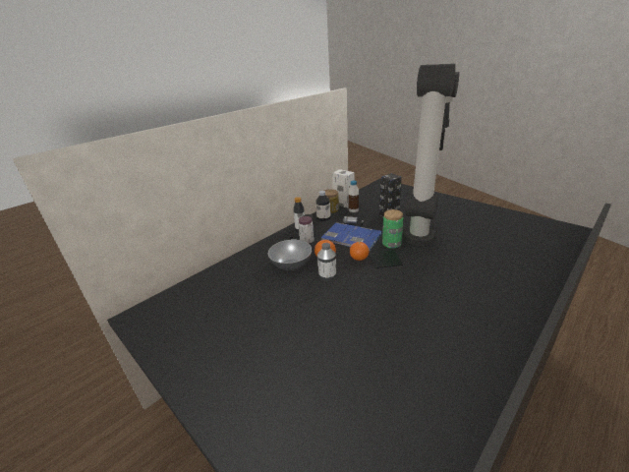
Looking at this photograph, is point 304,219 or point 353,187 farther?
point 353,187

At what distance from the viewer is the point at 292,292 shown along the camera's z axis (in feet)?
3.864

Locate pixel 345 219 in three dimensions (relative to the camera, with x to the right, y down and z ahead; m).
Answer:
(0.145, -0.076, 1.574)

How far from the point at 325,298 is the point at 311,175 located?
1035mm

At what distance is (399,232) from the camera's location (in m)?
1.343

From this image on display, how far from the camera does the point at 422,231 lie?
136.9 centimetres

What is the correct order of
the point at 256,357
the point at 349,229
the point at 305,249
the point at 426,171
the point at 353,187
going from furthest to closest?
1. the point at 353,187
2. the point at 349,229
3. the point at 305,249
4. the point at 426,171
5. the point at 256,357

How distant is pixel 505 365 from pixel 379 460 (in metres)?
0.420

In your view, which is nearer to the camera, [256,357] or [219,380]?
[219,380]

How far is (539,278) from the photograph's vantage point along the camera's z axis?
115.4cm

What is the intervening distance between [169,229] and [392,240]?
95.2 cm

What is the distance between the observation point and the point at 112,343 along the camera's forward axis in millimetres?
1428

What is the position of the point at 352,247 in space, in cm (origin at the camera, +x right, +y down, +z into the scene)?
(14.7, 4.4, 129.9)

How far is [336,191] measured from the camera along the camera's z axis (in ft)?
5.522

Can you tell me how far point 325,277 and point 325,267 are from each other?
0.144 feet

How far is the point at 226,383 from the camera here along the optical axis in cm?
87.4

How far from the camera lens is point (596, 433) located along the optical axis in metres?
1.418
